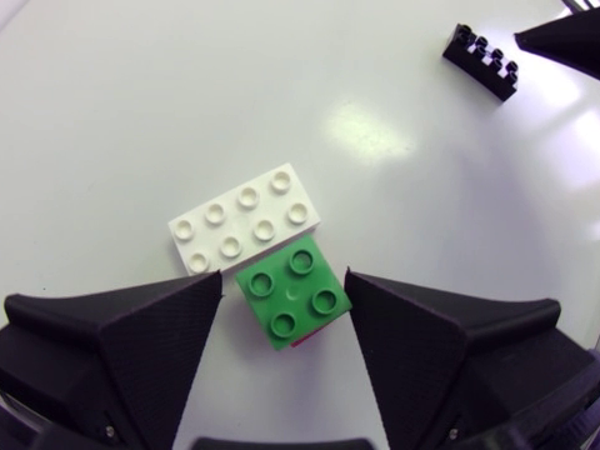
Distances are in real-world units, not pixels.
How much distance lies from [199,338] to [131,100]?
0.151m

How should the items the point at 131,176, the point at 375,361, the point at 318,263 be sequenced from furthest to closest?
the point at 131,176
the point at 318,263
the point at 375,361

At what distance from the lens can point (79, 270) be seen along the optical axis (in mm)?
131

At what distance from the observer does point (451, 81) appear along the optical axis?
0.163 m

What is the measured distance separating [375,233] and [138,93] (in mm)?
170

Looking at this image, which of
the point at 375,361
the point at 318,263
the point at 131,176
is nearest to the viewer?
the point at 375,361

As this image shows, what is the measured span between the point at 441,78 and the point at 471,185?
0.079 metres

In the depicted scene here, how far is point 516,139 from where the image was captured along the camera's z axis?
160 millimetres

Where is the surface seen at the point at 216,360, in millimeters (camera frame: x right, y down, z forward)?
(-41, 70, 130)

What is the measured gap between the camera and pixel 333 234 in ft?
0.467

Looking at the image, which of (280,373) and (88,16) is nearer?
(280,373)

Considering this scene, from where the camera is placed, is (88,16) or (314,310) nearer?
(314,310)

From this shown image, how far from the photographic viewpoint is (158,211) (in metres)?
0.139

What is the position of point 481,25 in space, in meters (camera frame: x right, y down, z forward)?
(0.181, -0.184, 0.180)

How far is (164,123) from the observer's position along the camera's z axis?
0.147m

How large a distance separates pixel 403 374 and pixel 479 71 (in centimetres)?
20.6

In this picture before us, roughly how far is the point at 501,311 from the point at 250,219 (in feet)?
0.343

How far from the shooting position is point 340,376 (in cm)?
13.2

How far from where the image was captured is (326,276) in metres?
0.114

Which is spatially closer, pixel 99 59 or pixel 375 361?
pixel 375 361

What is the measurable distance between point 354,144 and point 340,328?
0.320ft

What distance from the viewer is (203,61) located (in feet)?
0.506

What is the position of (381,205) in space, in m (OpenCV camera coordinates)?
(0.043, -0.010, 0.146)
